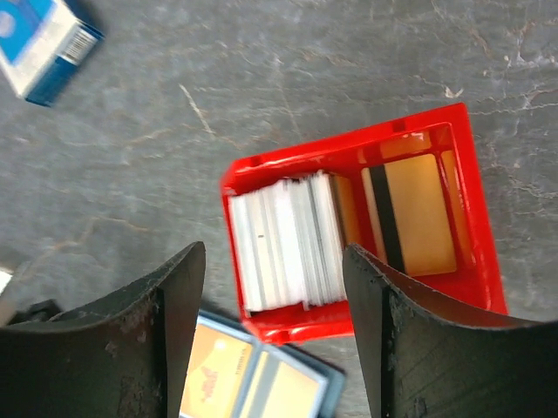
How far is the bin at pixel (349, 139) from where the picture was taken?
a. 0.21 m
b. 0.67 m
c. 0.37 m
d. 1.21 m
a.
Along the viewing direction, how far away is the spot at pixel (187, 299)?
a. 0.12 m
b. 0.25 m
a.
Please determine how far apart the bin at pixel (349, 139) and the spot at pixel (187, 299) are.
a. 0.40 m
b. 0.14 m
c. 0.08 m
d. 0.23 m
b.
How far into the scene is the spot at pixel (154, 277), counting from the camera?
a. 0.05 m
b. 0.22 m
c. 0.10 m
c.
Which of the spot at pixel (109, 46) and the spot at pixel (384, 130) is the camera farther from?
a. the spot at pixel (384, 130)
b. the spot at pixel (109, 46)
b.
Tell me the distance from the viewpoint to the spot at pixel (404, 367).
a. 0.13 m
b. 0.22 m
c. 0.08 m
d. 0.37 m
c.
